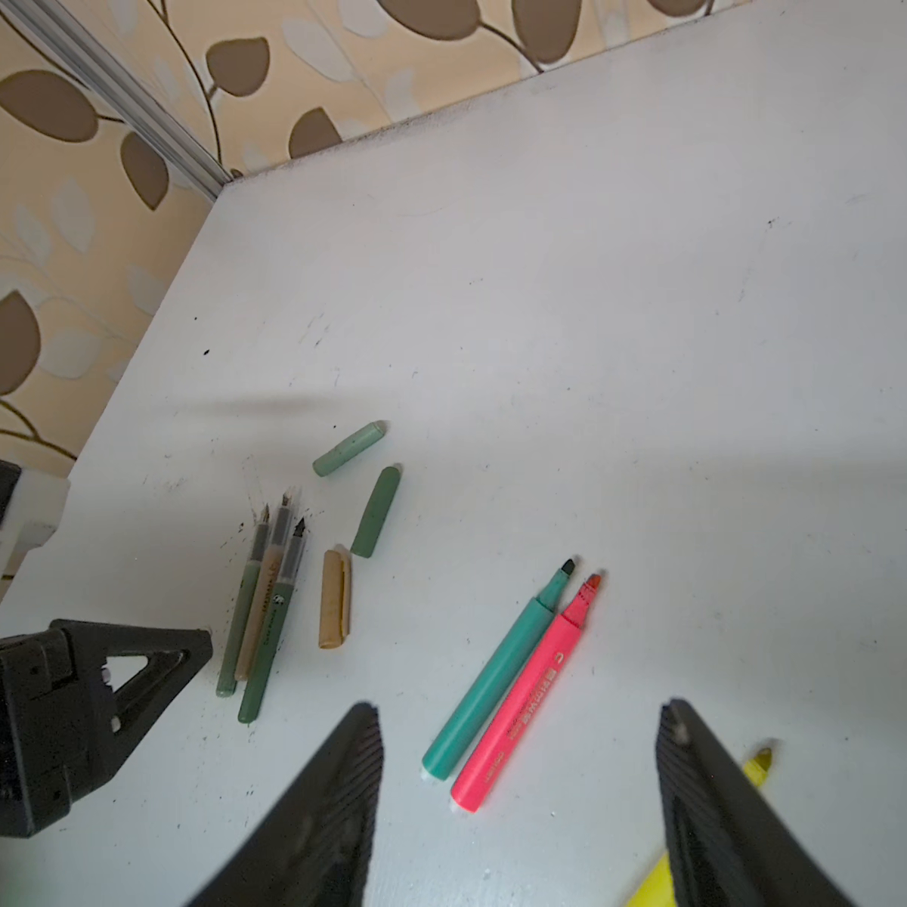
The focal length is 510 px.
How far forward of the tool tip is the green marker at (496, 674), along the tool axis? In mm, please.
approximately 122 mm
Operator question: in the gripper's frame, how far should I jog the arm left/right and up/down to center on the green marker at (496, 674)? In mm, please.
left by 9 mm / down by 128 mm
